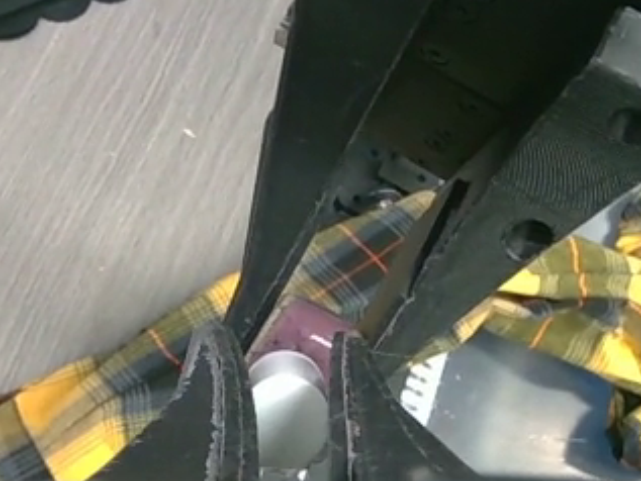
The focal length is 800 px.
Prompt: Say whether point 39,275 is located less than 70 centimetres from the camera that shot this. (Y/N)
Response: Y

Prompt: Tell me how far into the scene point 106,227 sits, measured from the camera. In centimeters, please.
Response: 49.2

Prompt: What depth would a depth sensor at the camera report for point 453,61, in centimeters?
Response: 15.2

